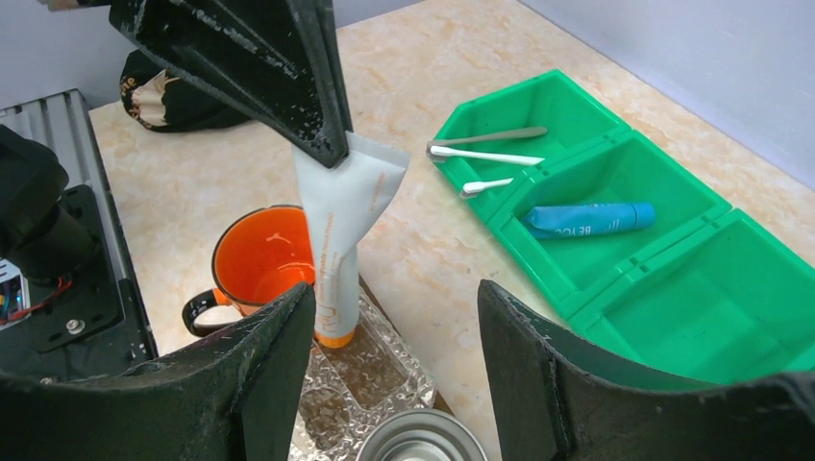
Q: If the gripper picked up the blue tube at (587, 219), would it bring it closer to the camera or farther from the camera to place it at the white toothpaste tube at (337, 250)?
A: closer
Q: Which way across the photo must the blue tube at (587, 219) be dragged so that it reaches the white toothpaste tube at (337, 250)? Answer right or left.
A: left
